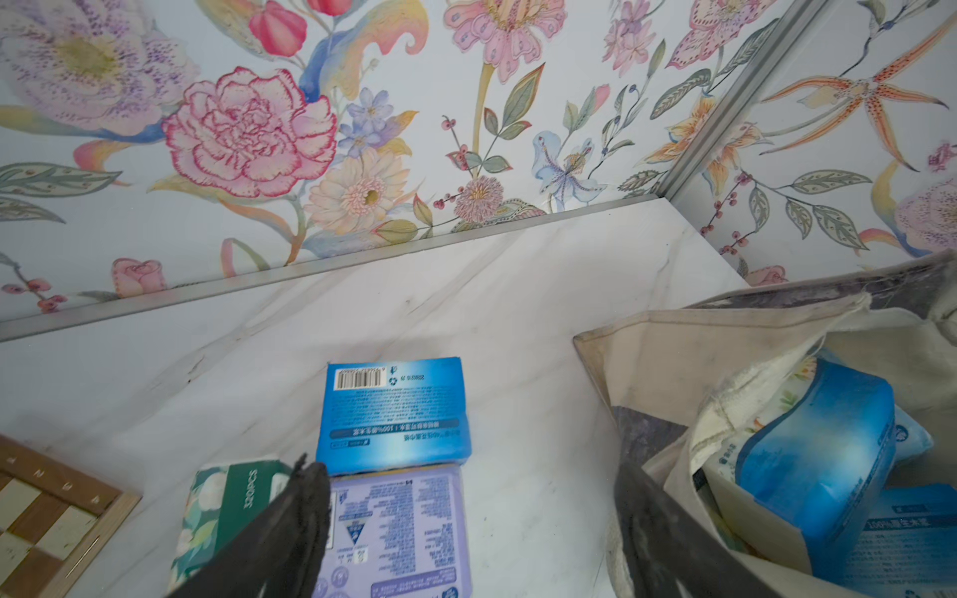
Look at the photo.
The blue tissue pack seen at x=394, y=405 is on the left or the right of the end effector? Left.
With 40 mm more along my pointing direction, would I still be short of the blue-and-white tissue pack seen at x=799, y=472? Yes.
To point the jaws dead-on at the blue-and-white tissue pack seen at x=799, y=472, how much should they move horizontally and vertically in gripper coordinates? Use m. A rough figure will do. Right 0.23 m / down 0.12 m.
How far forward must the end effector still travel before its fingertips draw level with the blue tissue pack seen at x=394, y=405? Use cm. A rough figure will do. 17 cm.
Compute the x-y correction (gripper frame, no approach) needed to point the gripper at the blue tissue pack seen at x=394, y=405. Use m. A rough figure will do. Left 0.07 m / down 0.14 m.
